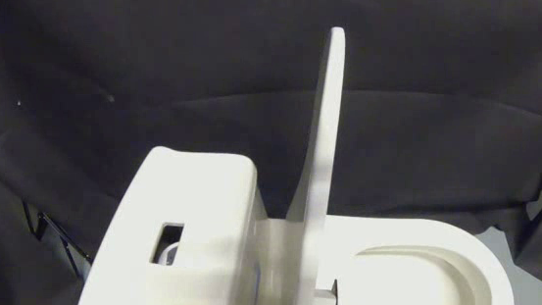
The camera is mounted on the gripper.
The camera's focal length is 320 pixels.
pixel of the tank - (176, 255)
pixel (443, 250) depth estimate - 55.9 cm
the bowl located at (421, 294) range from camera - 58.2 cm
